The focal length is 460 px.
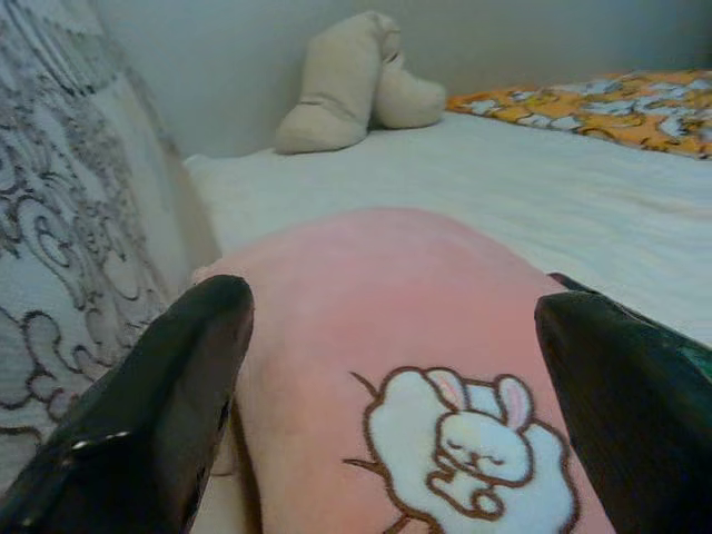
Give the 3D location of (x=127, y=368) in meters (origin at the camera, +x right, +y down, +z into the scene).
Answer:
(-0.033, 0.014, 0.066)

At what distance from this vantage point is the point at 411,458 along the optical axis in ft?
0.552

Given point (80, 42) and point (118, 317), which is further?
point (80, 42)

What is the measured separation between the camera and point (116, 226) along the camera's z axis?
26.8cm

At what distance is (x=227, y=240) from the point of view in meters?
0.739

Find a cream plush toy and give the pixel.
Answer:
(344, 83)

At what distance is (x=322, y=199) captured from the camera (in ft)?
2.755

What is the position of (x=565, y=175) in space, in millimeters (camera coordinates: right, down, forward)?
(371, -168, 819)

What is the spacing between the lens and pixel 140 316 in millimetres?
229

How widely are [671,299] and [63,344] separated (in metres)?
0.519

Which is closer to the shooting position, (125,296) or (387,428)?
(387,428)

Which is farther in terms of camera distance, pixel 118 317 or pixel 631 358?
pixel 118 317

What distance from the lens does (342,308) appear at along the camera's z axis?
241 mm

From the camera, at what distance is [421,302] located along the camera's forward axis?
24.3 cm

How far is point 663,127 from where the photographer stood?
951 millimetres

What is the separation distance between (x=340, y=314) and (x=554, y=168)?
0.748m

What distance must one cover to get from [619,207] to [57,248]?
70.8 centimetres

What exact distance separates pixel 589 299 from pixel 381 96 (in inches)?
47.96
